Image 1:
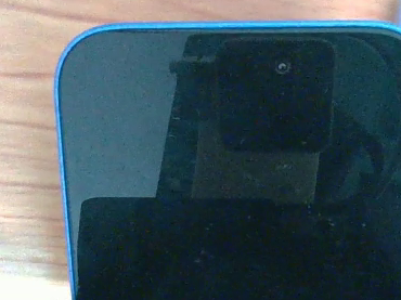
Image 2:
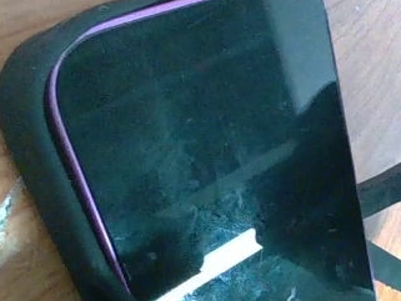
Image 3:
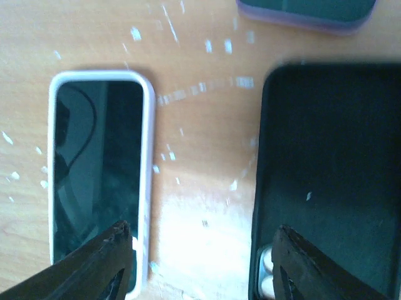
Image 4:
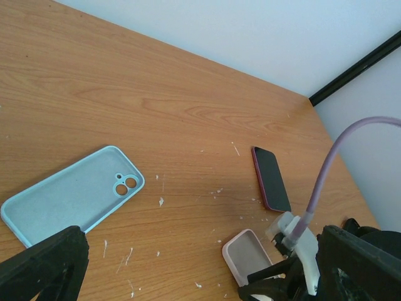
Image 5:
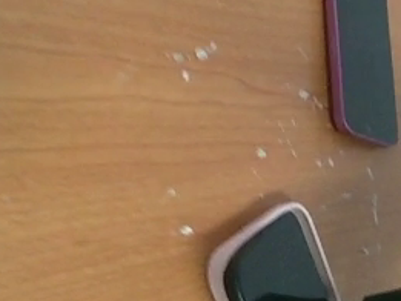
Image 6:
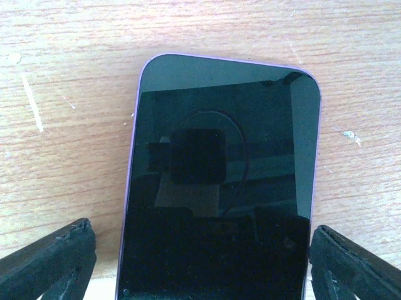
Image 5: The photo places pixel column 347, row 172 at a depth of 0.367 m.
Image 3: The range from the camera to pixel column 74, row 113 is 0.170 m.
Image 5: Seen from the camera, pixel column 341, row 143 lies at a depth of 0.367 m.
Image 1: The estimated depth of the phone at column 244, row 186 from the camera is 0.080 m.
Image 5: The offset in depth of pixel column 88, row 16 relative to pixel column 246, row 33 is -0.071 m.
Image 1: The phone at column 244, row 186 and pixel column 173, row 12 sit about 0.046 m from each other.
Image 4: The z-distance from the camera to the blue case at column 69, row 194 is 0.286 m.
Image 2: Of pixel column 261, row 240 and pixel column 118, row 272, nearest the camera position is pixel column 118, row 272.
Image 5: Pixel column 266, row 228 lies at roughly 0.285 m from the camera.
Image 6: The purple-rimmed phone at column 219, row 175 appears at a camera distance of 0.094 m.
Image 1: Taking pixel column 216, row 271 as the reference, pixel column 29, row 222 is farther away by 0.024 m.
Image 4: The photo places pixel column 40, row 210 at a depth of 0.262 m.
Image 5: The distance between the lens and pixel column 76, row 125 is 0.234 m.
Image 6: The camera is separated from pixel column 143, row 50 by 0.100 m.
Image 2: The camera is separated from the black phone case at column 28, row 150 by 0.083 m.
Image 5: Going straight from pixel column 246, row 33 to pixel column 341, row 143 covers 0.098 m.
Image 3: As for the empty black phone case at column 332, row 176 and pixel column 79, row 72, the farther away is pixel column 79, row 72.
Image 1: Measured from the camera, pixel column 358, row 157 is 0.078 m away.
